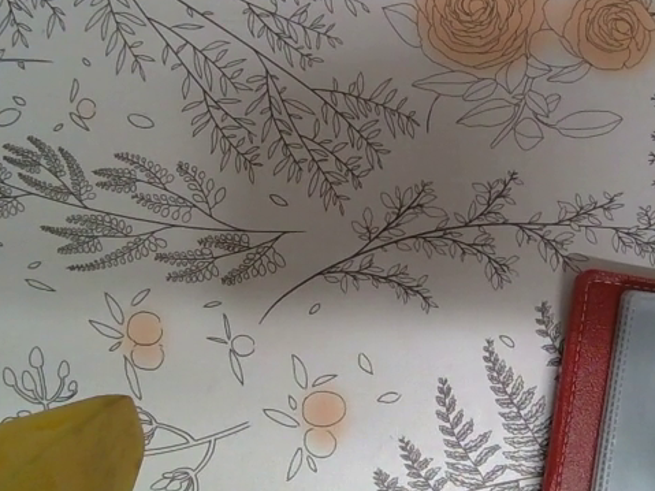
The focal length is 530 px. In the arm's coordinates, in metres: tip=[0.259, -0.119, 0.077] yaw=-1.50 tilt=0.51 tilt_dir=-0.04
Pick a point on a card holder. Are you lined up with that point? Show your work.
Card holder: at (575, 412)
Going straight down, the gripper lands at: (389, 347)
Error right in the image ~ 0.054 m
Error up in the image ~ -0.019 m
Image right, in the arm's axes = (cos(yaw), sin(yaw)) = (cos(-1.50), sin(-1.50)) = (0.071, -0.997)
Image up, in the arm's axes = (-sin(yaw), cos(yaw)) = (0.997, 0.071)
Move = error right * image right + error up * image up = 0.054 * (0.071, -0.997) + (-0.019) * (0.997, 0.071) = (-0.015, -0.055) m
Target = tip + move = (0.259, -0.119) + (-0.015, -0.055) = (0.244, -0.174) m
Length of the move = sqrt((-0.015)**2 + (-0.055)**2) = 0.057 m
Lined up (within 0.02 m)? 0.057 >= 0.02, so no
